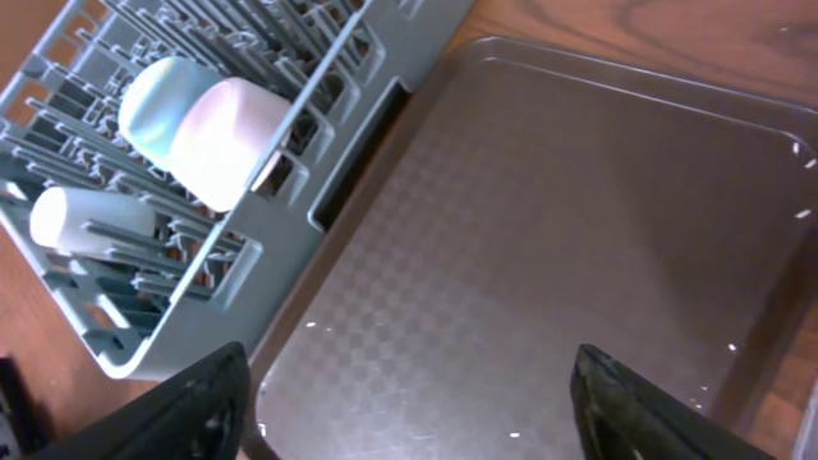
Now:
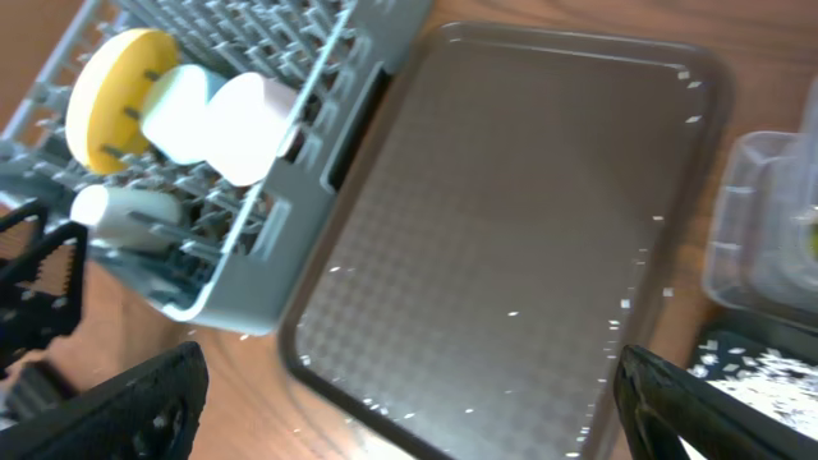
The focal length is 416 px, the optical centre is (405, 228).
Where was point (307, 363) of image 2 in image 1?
[264, 434]
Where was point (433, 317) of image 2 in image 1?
[416, 413]
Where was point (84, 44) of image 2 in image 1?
[87, 16]
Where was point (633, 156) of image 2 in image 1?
[706, 250]
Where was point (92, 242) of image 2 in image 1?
[51, 250]
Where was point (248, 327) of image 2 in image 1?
hidden
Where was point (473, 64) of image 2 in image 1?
[510, 92]
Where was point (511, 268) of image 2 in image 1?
[522, 372]
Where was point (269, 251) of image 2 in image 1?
[231, 297]
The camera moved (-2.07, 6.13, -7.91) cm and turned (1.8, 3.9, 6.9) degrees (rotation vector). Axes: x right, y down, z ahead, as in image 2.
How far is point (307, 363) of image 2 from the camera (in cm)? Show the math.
Same point in image 1: (264, 434)
Lens distortion: small
Corrected for the turn = (264, 434) rotated by (-1.8, -3.9, -6.9) degrees = (257, 474)
Shift in y = 474 − 363 = 111 px
Pixels from centre = 474 − 228 = 246 px
Depth = (focal length × move down − pixels from centre × move ahead) / shift = (416 × 6.13 − 246 × (-7.91)) / 111 = (2550.08 − (-1945.86)) / 111 = 4495.94 / 111 = 40.5 cm
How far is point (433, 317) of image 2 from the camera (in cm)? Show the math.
Same point in image 1: (416, 413)
Lens distortion: small
Corrected for the turn = (416, 413) rotated by (-1.8, -3.9, -6.9) degrees = (411, 428)
Shift in y = 428 − 317 = 111 px
Pixels from centre = 428 − 228 = 200 px
Depth = (focal length × move down − pixels from centre × move ahead) / shift = (416 × 6.13 − 200 × (-7.91)) / 111 = (2550.08 − (-1582)) / 111 = 4132.08 / 111 = 37.2 cm
